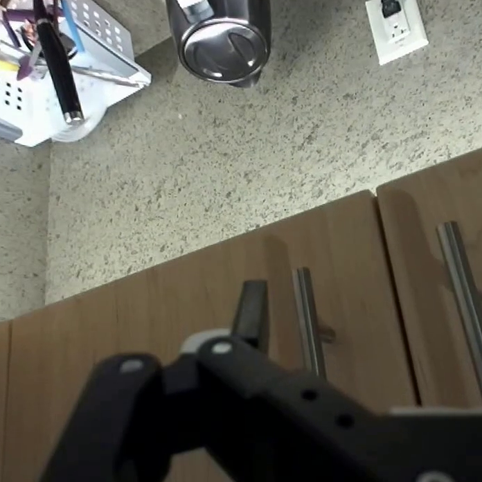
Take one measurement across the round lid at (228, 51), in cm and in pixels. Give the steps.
True size ≈ 10.9 cm
Edge pixels: (183, 51), (267, 51)
Size in pixels = 267 − 183 = 84 px
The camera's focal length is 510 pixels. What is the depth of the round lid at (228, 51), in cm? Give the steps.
Distance = focal length × true size ÷ size in pixels = 510 × 10.9 ÷ 84 = 66.2 cm
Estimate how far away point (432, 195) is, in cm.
31.2
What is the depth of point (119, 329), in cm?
40.4
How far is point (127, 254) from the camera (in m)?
0.841
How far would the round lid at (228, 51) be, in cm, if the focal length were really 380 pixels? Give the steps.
Distance = focal length × true size ÷ size in pixels = 380 × 10.9 ÷ 84 = 49.3 cm
